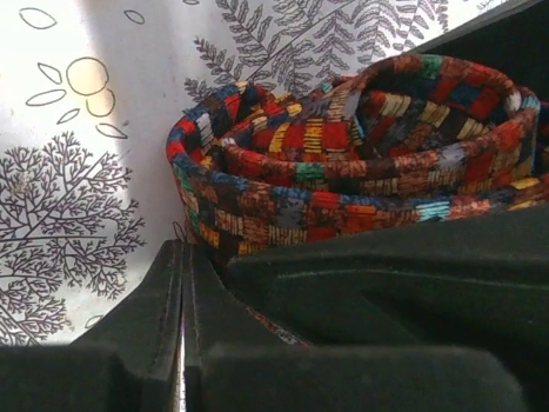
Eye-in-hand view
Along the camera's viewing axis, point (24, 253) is 4.7 inches out.
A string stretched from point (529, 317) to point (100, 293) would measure 4.0 inches.
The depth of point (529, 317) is 3.2 inches.
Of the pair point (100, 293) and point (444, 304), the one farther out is point (100, 293).
